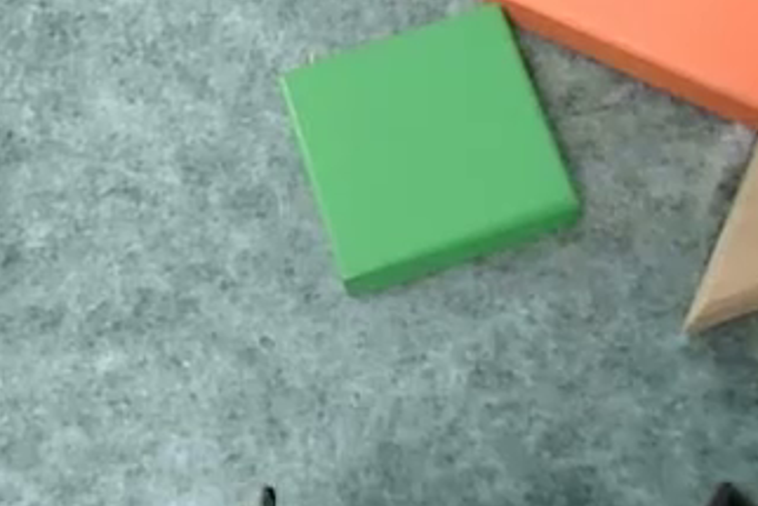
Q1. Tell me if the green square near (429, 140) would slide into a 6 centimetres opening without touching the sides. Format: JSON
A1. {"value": true}

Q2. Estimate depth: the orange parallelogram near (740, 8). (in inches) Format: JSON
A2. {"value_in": 5.8}

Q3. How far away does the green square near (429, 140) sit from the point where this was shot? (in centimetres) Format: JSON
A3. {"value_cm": 14.4}

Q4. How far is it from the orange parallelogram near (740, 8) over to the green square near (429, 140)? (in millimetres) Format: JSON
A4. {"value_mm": 47}

